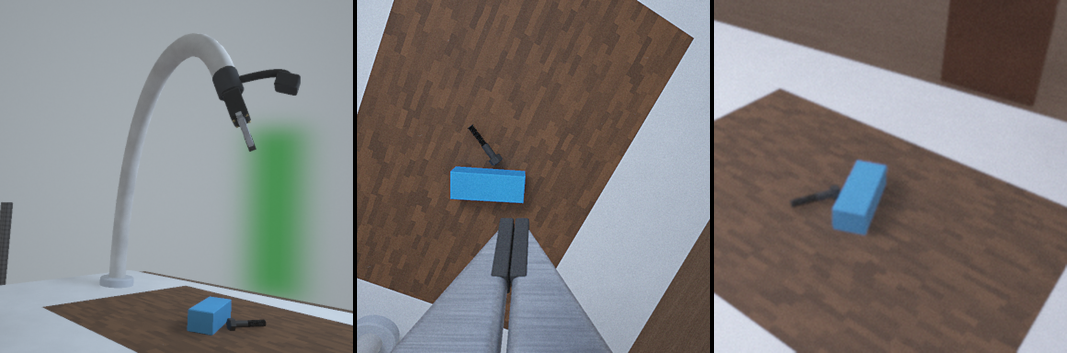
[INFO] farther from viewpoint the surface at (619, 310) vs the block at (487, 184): the surface at (619, 310)
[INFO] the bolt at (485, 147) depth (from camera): 39.3 cm
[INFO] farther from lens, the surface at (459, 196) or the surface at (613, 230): the surface at (613, 230)
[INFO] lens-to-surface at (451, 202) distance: 43.1 cm
